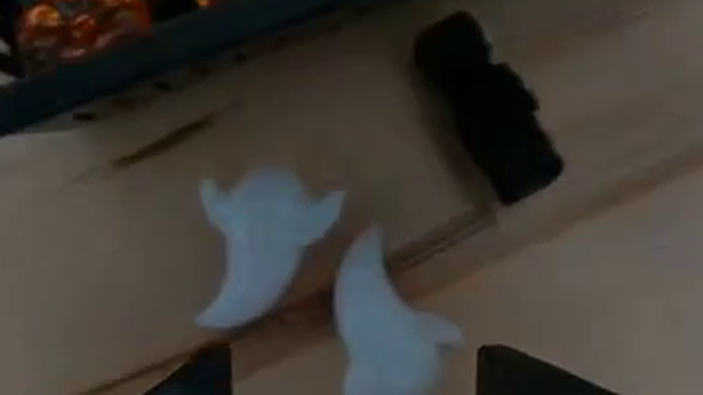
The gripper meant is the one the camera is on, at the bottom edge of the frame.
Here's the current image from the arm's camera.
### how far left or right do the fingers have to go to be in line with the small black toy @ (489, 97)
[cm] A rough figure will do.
Right: 2 cm

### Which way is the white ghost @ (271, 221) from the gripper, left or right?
Left

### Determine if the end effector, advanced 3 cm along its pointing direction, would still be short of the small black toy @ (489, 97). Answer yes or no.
No

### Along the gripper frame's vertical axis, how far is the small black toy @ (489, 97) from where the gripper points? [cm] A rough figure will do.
Up: 5 cm

